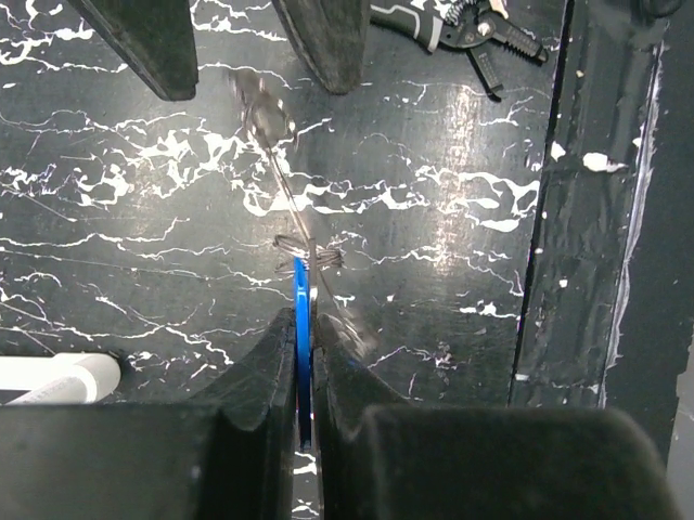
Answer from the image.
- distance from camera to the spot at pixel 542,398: 36.4 cm.
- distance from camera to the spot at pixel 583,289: 35.9 cm.
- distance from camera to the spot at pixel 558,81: 35.0 cm.
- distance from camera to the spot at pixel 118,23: 11.9 cm.
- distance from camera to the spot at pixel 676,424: 36.3 cm.
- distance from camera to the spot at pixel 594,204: 35.5 cm.
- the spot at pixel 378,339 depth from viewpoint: 35.9 cm.
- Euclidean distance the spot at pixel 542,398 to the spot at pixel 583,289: 8.7 cm.
